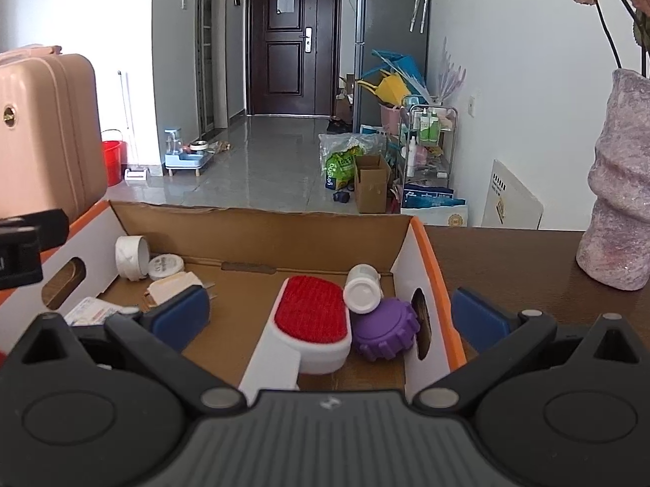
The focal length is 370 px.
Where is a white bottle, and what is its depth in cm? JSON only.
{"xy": [362, 288], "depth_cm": 27.4}
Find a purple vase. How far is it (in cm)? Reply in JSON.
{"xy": [648, 144], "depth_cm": 27.0}
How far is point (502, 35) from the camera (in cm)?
121.4
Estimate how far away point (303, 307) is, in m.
0.247
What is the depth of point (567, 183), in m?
0.815
